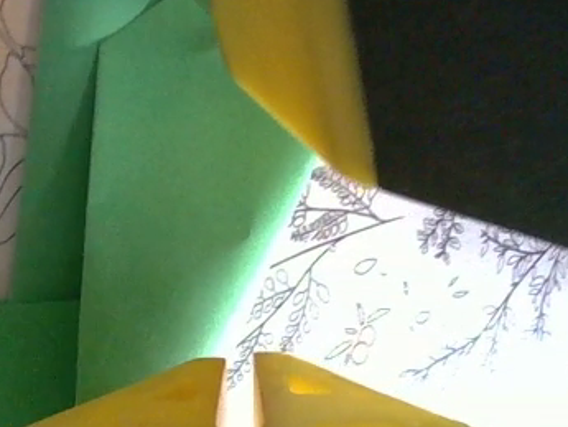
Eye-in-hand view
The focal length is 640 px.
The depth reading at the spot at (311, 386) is 8.4 cm.
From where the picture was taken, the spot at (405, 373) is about 15.4 cm away.
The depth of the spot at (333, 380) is 8.4 cm.
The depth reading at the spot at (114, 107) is 10.1 cm.
